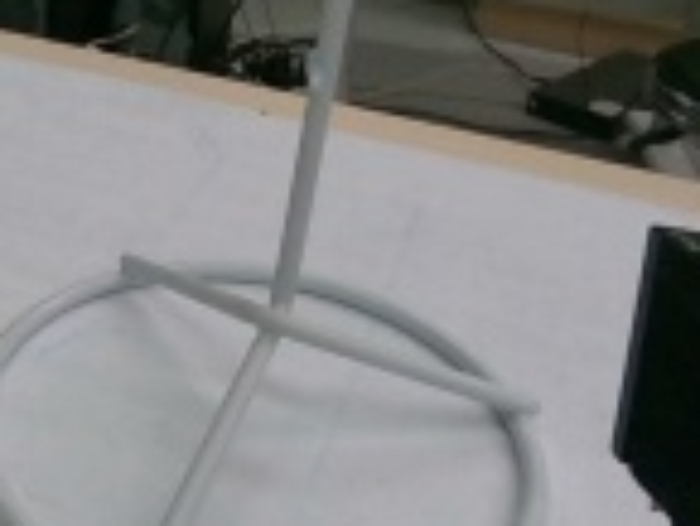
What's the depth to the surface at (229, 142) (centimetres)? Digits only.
39.5

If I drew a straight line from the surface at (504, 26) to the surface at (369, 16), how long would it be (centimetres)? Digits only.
31.9

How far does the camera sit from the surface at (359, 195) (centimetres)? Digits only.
37.6

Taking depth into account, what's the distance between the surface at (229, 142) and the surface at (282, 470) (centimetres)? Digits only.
17.8

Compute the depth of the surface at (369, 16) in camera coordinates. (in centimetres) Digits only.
268.2

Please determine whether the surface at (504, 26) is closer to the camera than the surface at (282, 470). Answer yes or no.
No.

